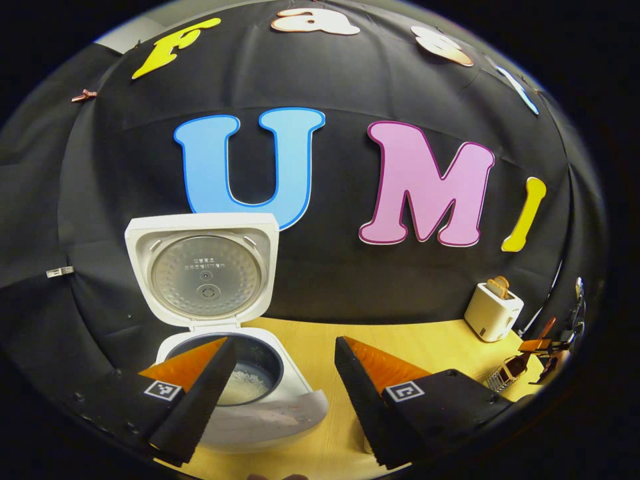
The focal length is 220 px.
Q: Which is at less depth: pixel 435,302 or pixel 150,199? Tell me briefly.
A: It looks like pixel 150,199 is nearer.
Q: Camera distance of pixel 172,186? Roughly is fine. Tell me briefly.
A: 41 centimeters.
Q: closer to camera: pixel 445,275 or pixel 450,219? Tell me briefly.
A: That would be pixel 450,219.
